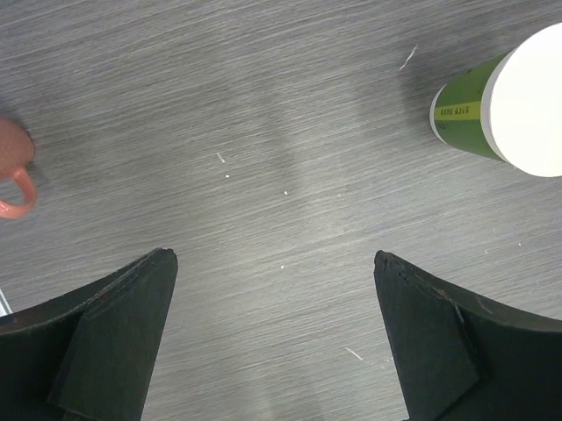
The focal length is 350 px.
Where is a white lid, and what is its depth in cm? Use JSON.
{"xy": [525, 104], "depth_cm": 20.2}
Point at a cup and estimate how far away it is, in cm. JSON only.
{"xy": [498, 111], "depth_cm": 20.3}
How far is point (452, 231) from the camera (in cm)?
33.4
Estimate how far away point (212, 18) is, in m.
0.28
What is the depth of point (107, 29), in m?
0.28
